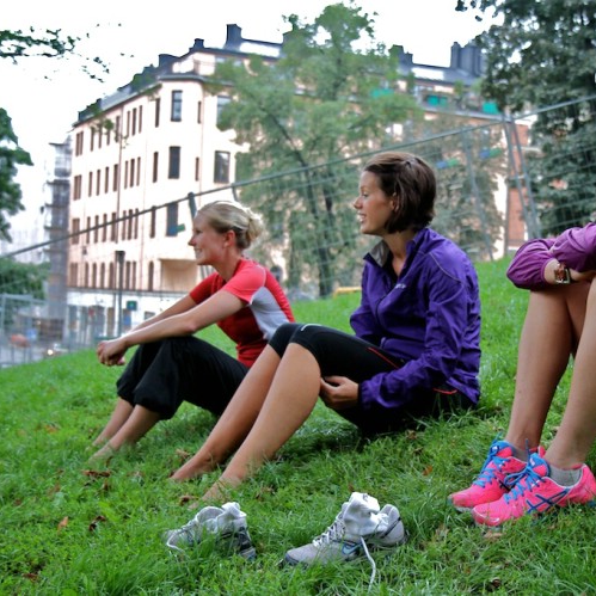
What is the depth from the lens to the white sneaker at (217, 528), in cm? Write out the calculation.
Edges: (165, 537), (255, 550)
Actual size across the view ~ 27.9 cm
Size in pixels = sqrt((255 - 165)**2 + (550 - 537)**2) = 91 px
Focal length ~ 890 px
Distance = focal length * actual size / size in pixels = 890 * 27.9 / 91 = 272.9 cm
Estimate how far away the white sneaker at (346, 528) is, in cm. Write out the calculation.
Edges: (284, 556), (399, 511)
Actual size across the view ~ 35.9 cm
Size in pixels = sqrt((399 - 284)**2 + (556 - 511)**2) = 123 px
Distance = focal length * actual size / size in pixels = 890 * 35.9 / 123 = 259.8 cm
